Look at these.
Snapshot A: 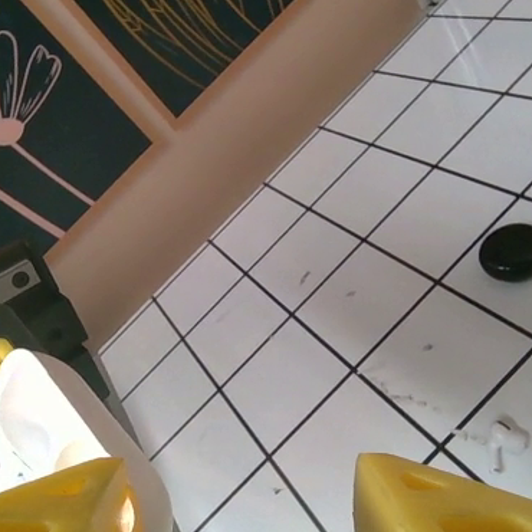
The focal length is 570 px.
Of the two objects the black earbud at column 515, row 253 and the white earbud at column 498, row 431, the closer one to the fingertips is the white earbud.
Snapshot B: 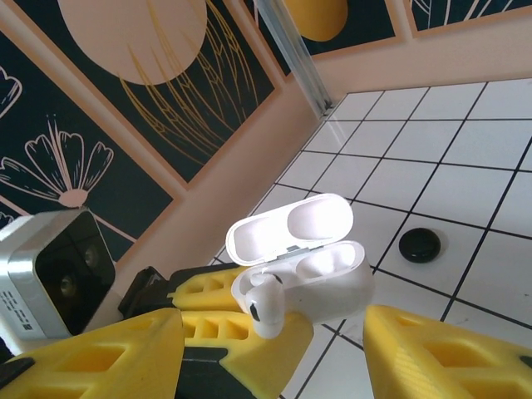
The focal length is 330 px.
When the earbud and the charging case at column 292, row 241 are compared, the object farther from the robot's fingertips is the charging case.
